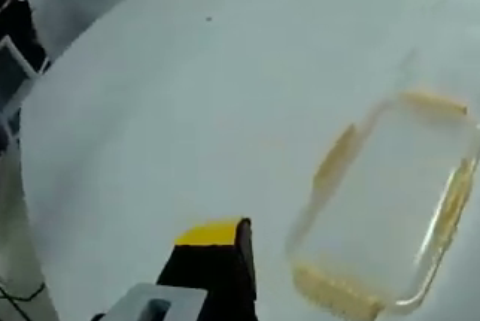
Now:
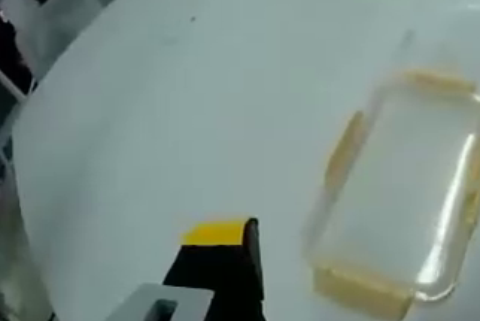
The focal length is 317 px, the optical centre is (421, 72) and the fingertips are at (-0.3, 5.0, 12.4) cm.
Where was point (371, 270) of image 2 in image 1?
[348, 275]
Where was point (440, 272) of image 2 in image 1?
[412, 280]
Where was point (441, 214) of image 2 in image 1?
[422, 228]
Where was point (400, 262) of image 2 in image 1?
[376, 269]
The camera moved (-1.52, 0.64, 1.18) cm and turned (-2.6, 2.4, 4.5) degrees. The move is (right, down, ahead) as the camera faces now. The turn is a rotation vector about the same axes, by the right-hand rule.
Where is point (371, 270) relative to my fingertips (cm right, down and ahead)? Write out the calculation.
In image 1: (348, 275)
Lens distortion: too large to triangulate
Depth by eye ~ 17.8 cm
Right of the camera ~ -3.3 cm
Down from the camera ~ 13.0 cm
From the fingertips = (right, down, depth) - fingertips = (-3.3, 13.0, 17.8) - (-0.3, 5.0, 12.4) = (-3.0, 8.0, 5.4) cm
Between the fingers? no
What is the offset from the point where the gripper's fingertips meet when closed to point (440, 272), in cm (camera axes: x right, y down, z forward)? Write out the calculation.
In image 1: (412, 280)
Lens distortion: too large to triangulate
Depth by eye ~ 17.6 cm
Right of the camera ~ 1.2 cm
Down from the camera ~ 12.9 cm
From the fingertips = (right, down, depth) - fingertips = (1.2, 12.9, 17.6) - (-0.3, 5.0, 12.4) = (1.5, 7.9, 5.2) cm
Between the fingers? no
